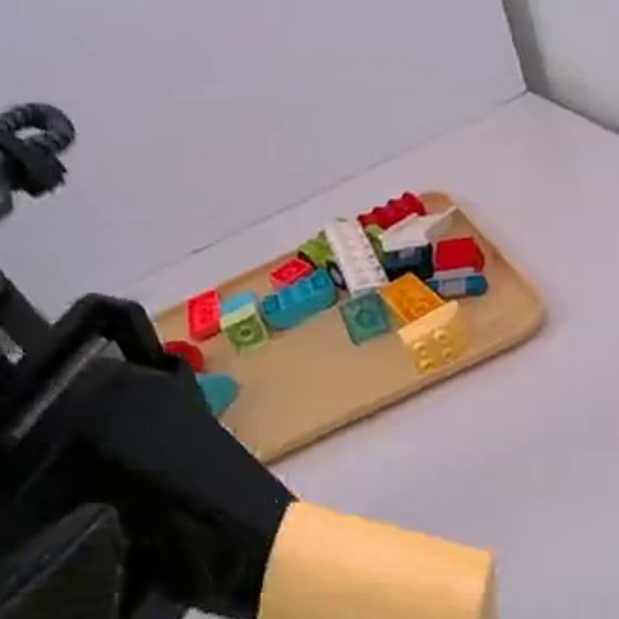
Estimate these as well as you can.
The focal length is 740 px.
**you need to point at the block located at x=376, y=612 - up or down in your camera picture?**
down

